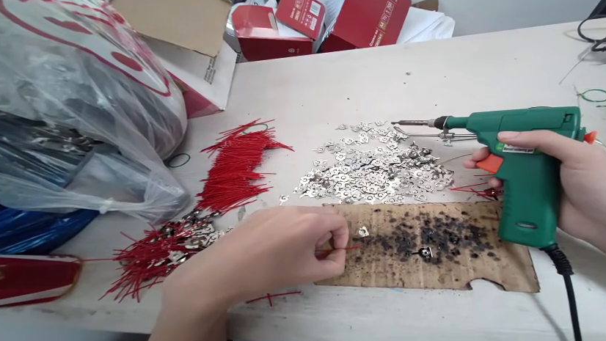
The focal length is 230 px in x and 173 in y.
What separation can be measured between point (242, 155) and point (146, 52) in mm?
182

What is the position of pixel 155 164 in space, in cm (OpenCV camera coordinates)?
(-15.2, -0.8, 30.7)

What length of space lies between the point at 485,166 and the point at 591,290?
0.166m

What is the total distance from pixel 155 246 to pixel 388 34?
3.236 feet

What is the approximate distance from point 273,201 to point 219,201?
7.3 centimetres

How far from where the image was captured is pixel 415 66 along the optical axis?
1.225ft

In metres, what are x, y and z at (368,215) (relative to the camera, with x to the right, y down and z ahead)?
(0.072, 0.067, 0.248)

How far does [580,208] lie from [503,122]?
109 mm

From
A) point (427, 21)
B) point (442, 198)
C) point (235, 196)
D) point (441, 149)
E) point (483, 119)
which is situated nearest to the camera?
point (483, 119)

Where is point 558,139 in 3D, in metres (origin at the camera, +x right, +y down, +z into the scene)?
(0.184, -0.031, 0.130)

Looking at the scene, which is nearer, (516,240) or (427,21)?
(516,240)

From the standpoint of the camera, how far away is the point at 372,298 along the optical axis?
0.677ft

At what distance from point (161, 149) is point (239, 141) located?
87mm

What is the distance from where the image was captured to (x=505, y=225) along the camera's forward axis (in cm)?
16.2

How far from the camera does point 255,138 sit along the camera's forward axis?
1.224 ft

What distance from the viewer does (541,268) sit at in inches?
6.09

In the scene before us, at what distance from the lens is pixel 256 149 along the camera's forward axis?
13.96 inches

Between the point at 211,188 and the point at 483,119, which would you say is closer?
the point at 483,119

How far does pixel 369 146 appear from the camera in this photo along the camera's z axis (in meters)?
0.310

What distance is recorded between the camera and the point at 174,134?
0.345m

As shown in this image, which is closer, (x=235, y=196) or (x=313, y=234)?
(x=313, y=234)

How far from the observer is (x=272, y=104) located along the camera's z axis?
43.5 cm

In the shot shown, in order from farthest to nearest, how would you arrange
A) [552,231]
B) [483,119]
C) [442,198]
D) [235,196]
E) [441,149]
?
[235,196]
[441,149]
[442,198]
[483,119]
[552,231]
